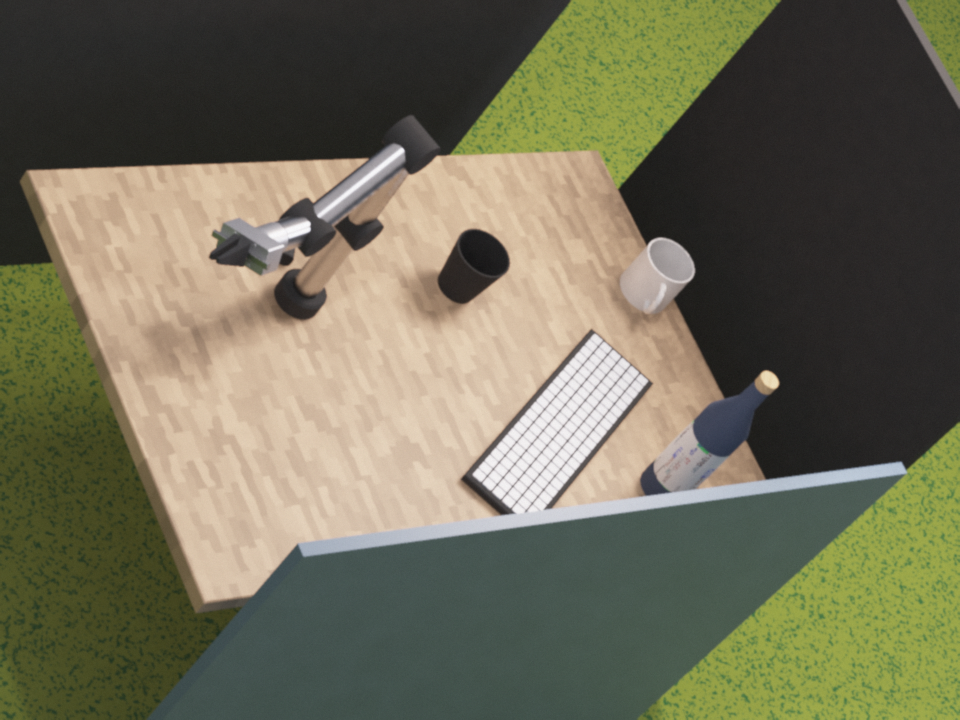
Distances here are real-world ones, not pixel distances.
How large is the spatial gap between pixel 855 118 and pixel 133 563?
1343 mm

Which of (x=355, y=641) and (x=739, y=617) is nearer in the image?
(x=355, y=641)

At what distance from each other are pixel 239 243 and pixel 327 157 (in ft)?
3.782

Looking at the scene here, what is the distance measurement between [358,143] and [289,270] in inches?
30.37

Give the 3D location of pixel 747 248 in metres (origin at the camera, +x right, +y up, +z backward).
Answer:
(0.438, 0.183, -4.743)

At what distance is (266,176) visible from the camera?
4.379 meters

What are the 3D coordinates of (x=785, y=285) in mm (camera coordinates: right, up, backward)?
(494, 120, -4680)

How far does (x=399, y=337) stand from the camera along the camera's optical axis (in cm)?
432.3

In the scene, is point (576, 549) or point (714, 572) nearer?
point (576, 549)

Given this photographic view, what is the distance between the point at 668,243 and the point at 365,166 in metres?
0.817

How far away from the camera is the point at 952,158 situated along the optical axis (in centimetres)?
437.8

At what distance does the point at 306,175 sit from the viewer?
4424mm

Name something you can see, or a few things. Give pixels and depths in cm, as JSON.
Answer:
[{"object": "mug", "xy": [657, 275], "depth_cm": 457.3}, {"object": "keyboard", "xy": [558, 429], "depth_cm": 435.4}]

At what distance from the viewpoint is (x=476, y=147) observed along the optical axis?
561.3 centimetres

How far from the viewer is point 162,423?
13.114 feet

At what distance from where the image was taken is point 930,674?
539.6 centimetres

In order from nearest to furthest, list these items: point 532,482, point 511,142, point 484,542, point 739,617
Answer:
point 484,542 < point 532,482 < point 739,617 < point 511,142

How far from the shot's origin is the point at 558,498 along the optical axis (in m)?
4.276
